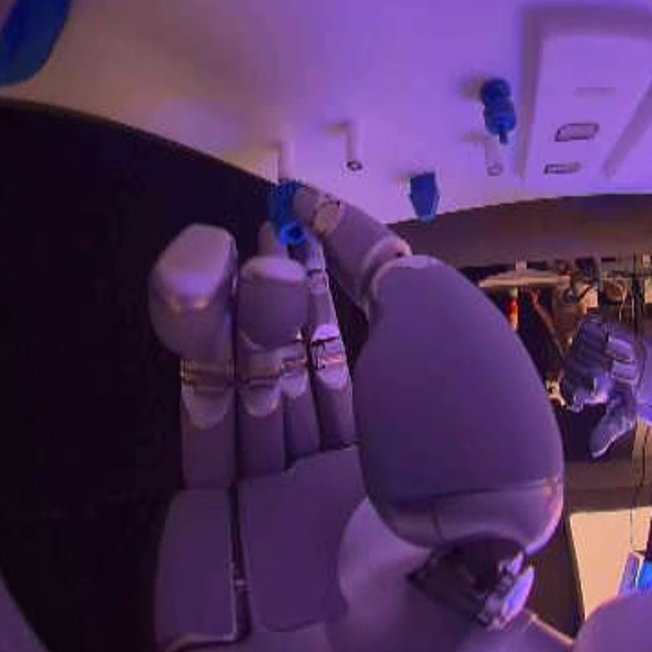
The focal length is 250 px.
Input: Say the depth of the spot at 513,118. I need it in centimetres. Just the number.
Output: 6.5
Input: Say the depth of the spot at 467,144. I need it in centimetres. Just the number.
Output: 10.5
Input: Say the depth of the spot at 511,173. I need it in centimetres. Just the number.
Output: 12.2
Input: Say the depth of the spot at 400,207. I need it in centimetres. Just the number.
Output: 20.4
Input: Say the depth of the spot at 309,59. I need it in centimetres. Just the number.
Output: 6.7
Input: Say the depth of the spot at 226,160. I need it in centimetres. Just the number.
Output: 12.6
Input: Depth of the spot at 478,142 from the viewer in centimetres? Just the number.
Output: 10.1
